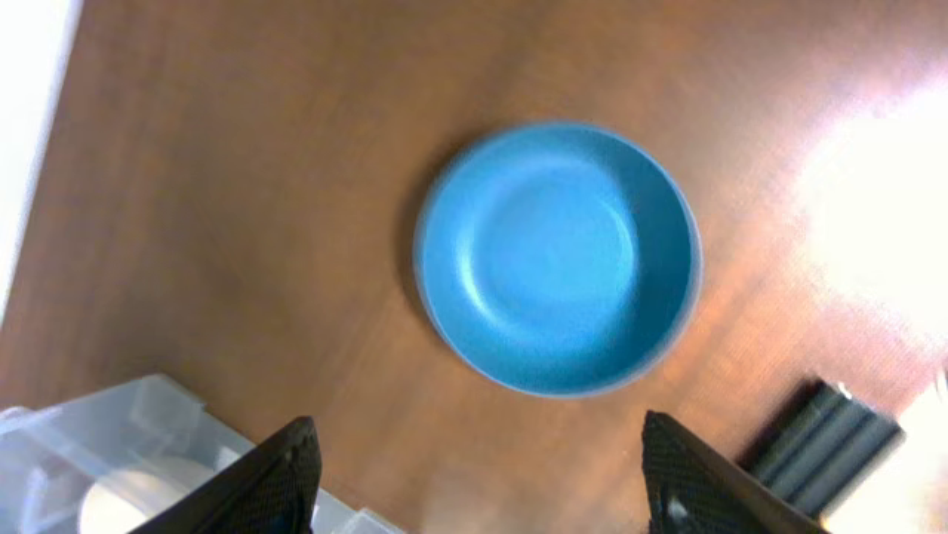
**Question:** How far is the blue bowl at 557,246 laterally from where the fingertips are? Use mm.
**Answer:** Probably 70 millimeters to the right.

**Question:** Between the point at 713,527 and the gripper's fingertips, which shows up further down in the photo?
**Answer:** In the photo, the point at 713,527 appears further down.

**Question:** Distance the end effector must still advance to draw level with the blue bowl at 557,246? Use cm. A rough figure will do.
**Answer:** The blue bowl at 557,246 is 29 centimeters ahead.

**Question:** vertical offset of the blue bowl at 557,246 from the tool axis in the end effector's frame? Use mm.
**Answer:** Shift 78 millimeters down.

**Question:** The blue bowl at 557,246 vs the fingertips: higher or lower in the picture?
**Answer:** The blue bowl at 557,246 is higher in the picture.

